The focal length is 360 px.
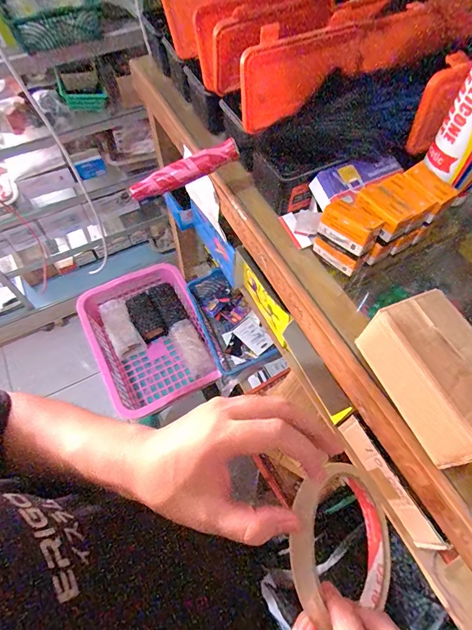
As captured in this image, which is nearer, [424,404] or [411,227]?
[424,404]

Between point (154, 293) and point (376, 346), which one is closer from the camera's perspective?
point (376, 346)

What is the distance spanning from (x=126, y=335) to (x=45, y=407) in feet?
2.57

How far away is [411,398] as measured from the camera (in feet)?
0.95

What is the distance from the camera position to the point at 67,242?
4.709 ft

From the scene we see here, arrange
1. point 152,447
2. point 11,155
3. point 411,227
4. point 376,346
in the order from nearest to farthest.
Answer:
point 152,447
point 376,346
point 411,227
point 11,155

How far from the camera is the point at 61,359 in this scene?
66.78 inches

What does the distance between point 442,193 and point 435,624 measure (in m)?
0.62

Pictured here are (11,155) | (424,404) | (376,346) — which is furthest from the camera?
(11,155)

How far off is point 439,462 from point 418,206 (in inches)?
8.96

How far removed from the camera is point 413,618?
0.55 m

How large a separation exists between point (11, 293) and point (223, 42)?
4.663 feet

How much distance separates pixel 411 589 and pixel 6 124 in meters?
1.55

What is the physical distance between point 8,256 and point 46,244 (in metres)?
0.15

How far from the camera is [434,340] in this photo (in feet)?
0.90

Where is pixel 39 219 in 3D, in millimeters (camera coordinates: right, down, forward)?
(-722, -352, 1319)

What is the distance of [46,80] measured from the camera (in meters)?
1.04

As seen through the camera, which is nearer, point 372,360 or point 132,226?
point 372,360

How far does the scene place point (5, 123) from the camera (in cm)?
113.5

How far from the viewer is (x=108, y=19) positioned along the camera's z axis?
3.306 feet

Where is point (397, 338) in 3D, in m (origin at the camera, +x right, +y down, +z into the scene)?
(0.127, 0.018, 0.283)

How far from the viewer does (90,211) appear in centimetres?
137.5

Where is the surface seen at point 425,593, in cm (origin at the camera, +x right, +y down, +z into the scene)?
(29.1, 42.9, 55.3)
